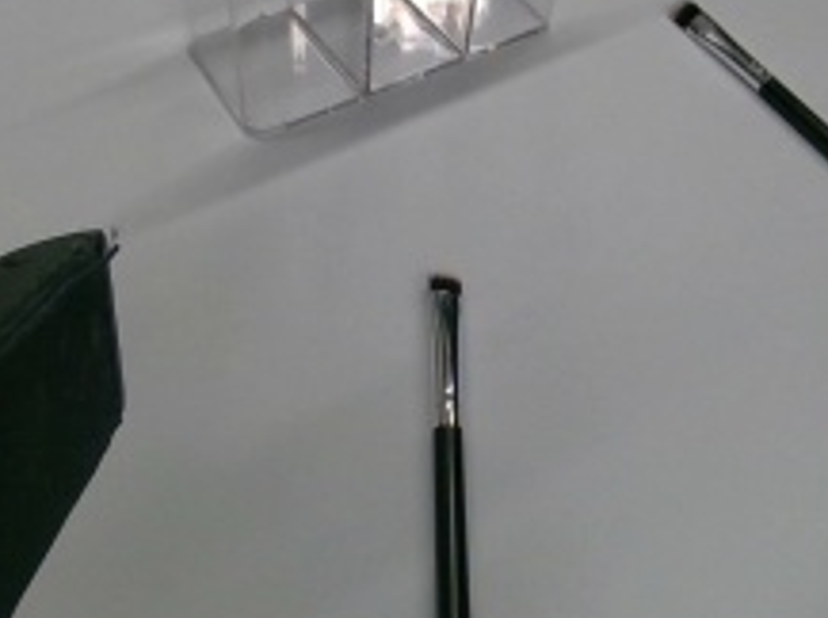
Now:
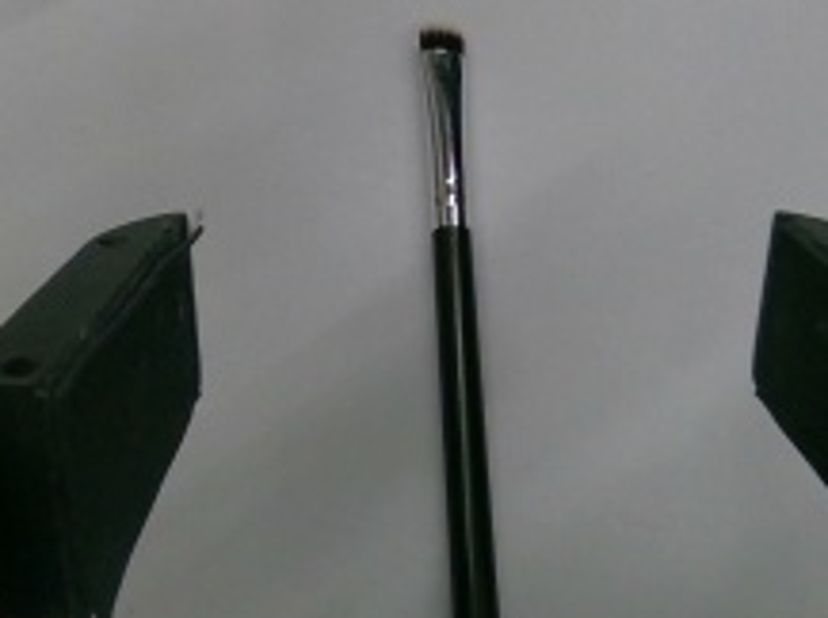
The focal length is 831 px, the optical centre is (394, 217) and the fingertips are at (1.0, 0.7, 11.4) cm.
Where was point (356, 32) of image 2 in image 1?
[377, 274]
